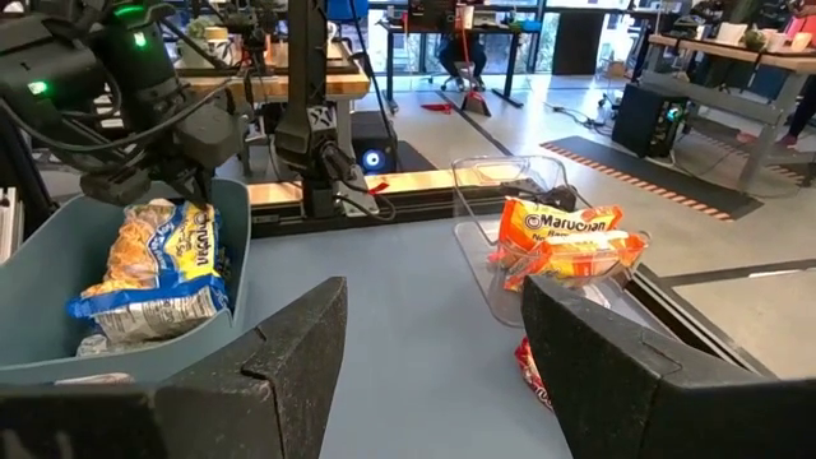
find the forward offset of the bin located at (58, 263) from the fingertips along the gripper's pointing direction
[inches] 10.1 inches from the fingertips.
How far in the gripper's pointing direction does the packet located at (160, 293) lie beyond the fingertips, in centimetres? 19.4 centimetres ahead.
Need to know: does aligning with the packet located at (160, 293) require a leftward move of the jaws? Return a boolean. True
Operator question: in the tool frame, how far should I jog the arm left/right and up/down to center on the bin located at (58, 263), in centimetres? It's 34.1 centimetres to the left and 11.4 centimetres down in the gripper's frame.
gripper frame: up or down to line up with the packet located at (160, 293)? It's down.
